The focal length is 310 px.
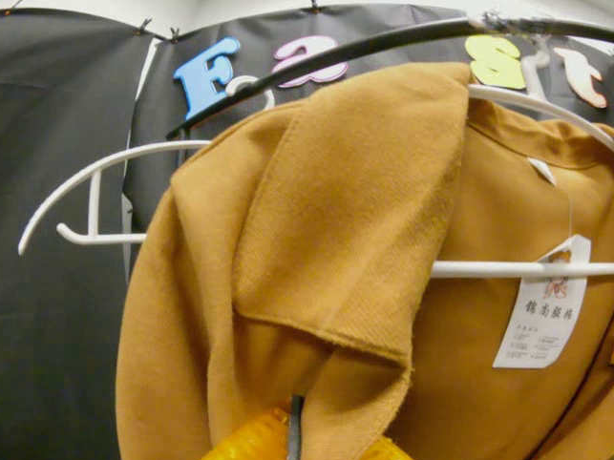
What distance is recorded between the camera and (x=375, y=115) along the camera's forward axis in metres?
0.092

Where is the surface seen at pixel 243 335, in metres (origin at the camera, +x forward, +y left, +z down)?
(0.095, 0.021, 0.039)

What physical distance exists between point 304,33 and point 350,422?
1.008 metres

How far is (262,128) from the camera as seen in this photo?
100 mm

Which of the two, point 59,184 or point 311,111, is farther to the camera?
point 59,184

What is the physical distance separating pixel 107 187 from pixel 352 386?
0.927m

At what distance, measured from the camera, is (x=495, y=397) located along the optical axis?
12.1cm

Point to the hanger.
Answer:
(527, 267)

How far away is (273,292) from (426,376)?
97 mm

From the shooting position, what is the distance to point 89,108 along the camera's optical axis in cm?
67.1

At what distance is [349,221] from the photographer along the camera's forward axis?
89mm

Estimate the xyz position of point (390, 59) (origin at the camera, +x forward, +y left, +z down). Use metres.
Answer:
(0.680, -0.212, -0.524)

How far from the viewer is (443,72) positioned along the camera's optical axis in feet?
0.339

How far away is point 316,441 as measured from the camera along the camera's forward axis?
7.5cm

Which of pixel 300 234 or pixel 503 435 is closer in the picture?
pixel 300 234

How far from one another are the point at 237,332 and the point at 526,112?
82.4 centimetres

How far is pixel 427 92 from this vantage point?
3.80 inches

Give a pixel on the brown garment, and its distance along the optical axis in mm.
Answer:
(366, 278), 80 mm

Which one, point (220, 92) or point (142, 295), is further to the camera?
point (220, 92)
